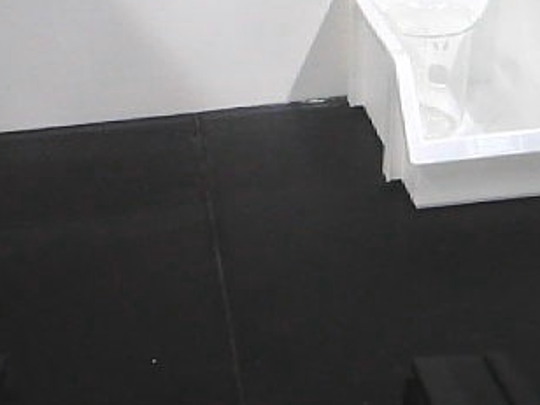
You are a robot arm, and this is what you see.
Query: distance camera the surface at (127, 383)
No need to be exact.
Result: Looks like 0.52m.
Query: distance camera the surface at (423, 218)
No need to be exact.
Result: Looks like 0.65m.
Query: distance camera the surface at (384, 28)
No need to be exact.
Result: Looks like 0.68m.
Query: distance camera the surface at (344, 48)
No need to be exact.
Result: Looks like 0.81m.
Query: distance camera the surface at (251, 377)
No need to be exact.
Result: Looks like 0.52m.
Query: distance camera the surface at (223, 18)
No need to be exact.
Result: Looks like 0.78m.
